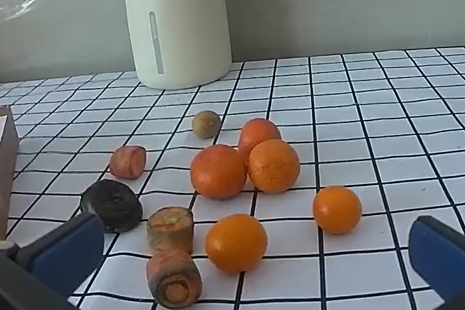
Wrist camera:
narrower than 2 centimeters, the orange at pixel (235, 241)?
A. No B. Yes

A

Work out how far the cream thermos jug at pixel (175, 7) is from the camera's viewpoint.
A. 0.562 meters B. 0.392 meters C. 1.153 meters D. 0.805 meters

A

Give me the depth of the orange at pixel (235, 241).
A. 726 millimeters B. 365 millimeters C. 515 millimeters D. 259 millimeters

D

